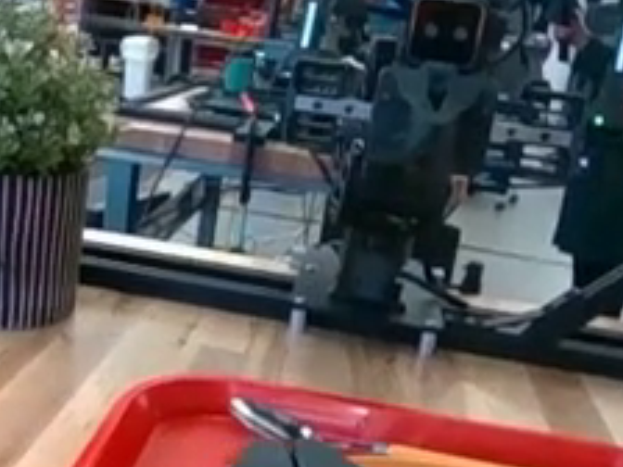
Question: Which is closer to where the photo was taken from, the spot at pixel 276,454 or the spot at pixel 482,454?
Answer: the spot at pixel 276,454

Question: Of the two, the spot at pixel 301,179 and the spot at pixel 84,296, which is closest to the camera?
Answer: the spot at pixel 84,296

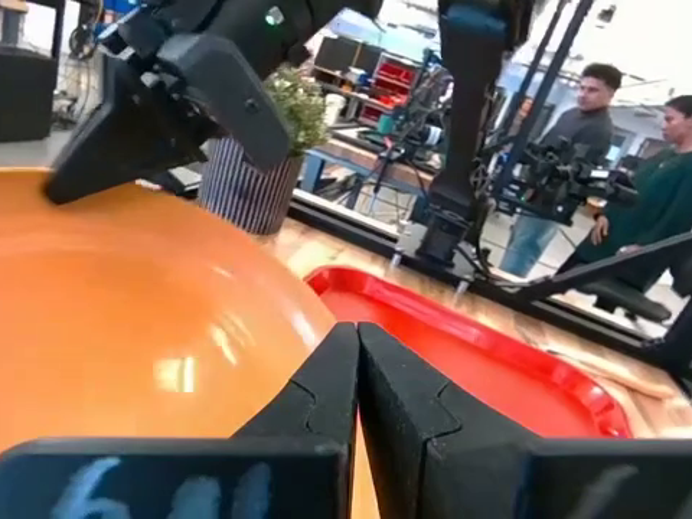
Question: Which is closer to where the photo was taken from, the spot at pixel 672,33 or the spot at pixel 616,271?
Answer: the spot at pixel 616,271

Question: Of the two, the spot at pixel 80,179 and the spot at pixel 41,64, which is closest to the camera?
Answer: the spot at pixel 80,179

